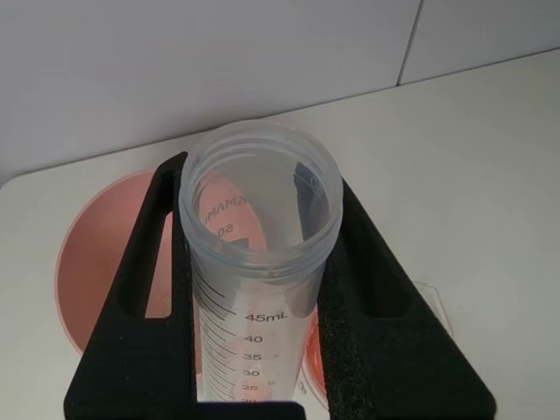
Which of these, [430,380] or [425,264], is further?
[425,264]

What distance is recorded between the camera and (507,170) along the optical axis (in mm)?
408

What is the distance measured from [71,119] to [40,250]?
12.8cm

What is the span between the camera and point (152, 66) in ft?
1.078

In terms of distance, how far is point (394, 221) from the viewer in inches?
15.78

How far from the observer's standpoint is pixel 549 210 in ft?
1.301

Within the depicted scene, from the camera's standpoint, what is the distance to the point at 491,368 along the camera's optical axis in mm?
363

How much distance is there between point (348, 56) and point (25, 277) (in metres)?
0.332

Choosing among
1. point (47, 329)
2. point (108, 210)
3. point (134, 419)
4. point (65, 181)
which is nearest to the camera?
point (134, 419)

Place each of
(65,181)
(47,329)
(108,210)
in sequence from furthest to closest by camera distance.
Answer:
(65,181) > (47,329) > (108,210)

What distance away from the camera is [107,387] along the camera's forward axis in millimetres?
65

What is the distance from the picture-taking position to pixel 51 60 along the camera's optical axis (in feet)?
0.978

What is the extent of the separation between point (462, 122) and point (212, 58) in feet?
0.721

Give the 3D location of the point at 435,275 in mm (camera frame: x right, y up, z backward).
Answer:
(115, -49, -386)

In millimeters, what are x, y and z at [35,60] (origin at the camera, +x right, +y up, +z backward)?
(-163, 100, -294)

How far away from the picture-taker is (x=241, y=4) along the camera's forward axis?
0.295m

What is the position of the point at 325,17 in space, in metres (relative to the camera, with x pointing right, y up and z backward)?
(0.030, 0.131, -0.327)

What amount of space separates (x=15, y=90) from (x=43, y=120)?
0.045m

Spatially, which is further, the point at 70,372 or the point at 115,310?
the point at 70,372

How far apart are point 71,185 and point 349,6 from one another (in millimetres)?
285

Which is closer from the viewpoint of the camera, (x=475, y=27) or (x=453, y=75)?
(x=475, y=27)

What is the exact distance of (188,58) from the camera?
0.330 m

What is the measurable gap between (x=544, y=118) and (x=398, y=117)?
112 millimetres
